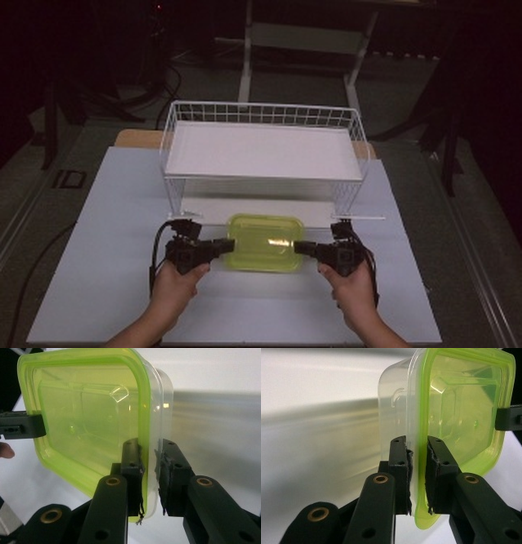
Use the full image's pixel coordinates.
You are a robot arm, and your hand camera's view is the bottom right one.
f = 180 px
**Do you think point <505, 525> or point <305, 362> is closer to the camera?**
Point <505, 525>

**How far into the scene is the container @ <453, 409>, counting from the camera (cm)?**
~17.4 centimeters

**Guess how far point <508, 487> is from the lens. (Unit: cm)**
~31.8 centimeters

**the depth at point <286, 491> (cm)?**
~14.7 centimeters

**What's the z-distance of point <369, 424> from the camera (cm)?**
~21.9 centimeters

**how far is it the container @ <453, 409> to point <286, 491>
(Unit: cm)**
~16.7 centimeters

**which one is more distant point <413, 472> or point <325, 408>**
Point <325, 408>

